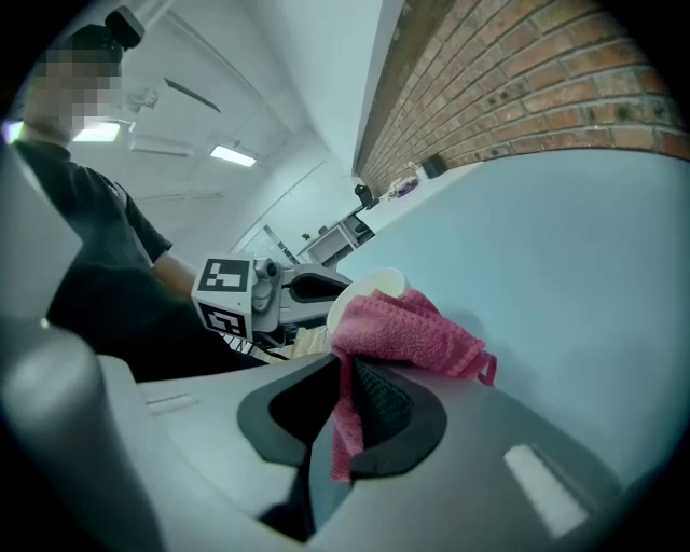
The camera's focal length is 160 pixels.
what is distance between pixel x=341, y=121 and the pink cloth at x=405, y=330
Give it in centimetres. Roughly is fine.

200 cm

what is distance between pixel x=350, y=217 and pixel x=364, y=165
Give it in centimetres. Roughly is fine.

132 cm

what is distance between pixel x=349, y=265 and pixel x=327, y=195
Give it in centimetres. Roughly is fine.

368 cm

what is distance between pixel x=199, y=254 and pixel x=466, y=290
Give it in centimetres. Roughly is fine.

503 cm

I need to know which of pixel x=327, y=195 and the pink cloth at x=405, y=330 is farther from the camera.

pixel x=327, y=195

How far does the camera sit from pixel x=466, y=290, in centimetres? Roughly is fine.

18 cm

